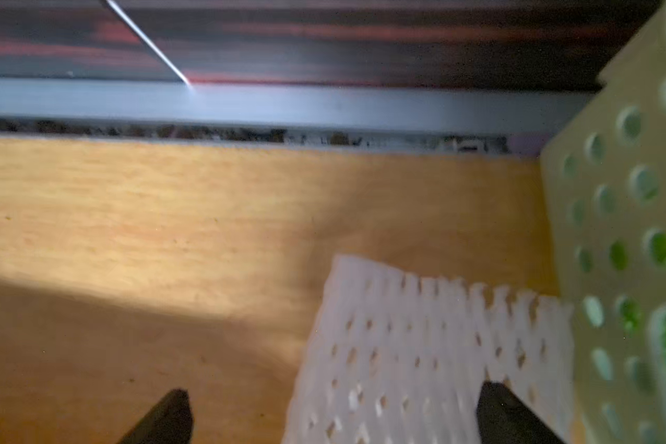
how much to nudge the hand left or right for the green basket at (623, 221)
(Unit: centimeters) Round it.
8 centimeters to the right
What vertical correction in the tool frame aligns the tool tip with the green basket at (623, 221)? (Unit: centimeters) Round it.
4 centimeters up
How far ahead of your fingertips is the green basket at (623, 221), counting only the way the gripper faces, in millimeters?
Around 24 millimeters
